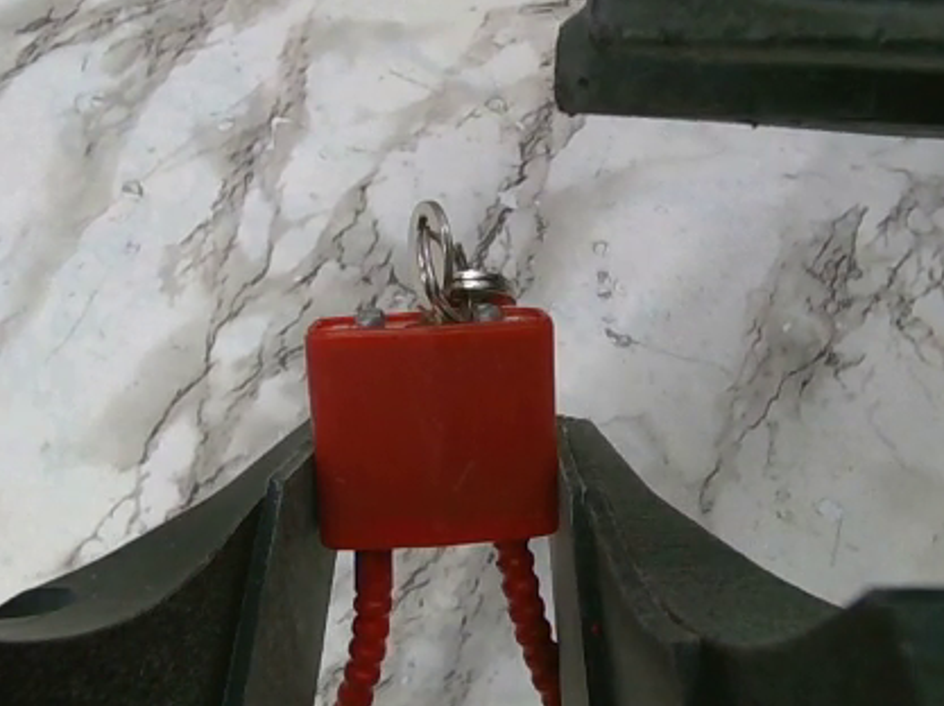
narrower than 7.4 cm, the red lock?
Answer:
yes
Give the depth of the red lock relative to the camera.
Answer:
11.7 cm or so.
